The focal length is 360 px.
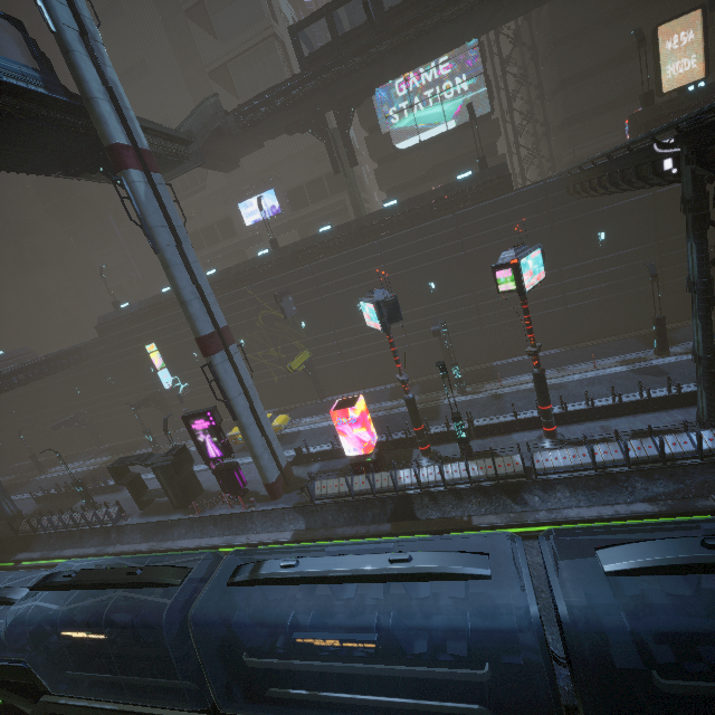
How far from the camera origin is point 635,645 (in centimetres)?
618

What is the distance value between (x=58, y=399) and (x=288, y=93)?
4266 cm

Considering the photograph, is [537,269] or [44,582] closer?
[44,582]

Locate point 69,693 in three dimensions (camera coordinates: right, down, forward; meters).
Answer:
(-8.42, 9.82, 10.46)

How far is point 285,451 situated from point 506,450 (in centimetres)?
1521

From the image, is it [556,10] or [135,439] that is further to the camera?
[135,439]

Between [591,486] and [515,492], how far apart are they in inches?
117

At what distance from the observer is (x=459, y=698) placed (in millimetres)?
8219

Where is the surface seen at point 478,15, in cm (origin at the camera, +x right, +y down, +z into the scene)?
(792, -2237, 2336)

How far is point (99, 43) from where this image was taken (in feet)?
52.5

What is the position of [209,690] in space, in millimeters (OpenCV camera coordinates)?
(-3937, 8869, 9508)

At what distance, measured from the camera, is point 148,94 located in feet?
140

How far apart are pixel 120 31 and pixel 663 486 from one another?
63889mm

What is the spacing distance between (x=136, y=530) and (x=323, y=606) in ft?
65.3

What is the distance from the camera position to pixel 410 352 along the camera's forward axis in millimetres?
30656

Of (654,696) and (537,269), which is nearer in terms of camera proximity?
(654,696)

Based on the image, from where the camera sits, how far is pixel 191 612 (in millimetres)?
8781

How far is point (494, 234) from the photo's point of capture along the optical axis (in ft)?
84.4

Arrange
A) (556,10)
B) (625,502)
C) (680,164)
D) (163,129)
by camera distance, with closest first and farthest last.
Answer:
(680,164) → (625,502) → (163,129) → (556,10)

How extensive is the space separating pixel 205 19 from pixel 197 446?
4637 cm

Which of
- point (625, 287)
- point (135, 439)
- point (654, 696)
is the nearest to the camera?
point (654, 696)

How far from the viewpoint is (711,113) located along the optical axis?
13344 millimetres

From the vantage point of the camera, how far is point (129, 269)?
5128 centimetres
